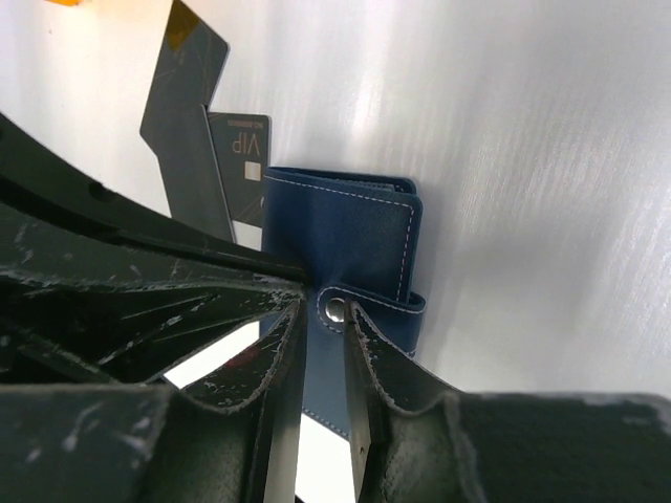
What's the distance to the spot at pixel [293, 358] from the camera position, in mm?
100
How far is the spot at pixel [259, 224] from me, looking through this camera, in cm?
20.5
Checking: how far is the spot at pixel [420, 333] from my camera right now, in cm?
16.0
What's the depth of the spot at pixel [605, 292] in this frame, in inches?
4.7
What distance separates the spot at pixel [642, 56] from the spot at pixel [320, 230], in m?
0.111
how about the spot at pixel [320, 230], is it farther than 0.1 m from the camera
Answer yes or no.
Yes.
